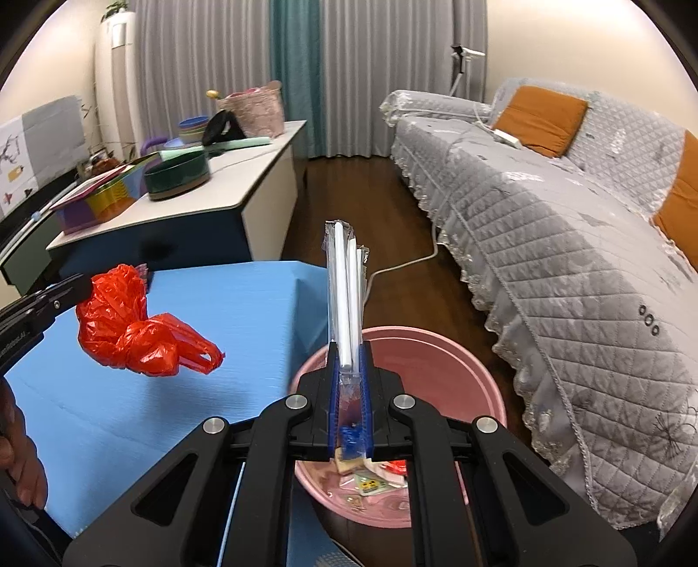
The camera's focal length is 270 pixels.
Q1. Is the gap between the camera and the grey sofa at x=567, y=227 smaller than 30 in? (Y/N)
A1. Y.

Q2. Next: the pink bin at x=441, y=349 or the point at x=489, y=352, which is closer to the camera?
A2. The pink bin at x=441, y=349.

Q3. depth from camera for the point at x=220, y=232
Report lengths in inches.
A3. 14.4 in.

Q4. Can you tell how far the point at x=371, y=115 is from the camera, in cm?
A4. 178.1 cm.

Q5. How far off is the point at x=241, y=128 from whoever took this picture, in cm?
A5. 64.8 cm.

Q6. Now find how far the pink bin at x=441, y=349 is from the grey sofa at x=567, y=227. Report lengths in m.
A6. 0.304 m.

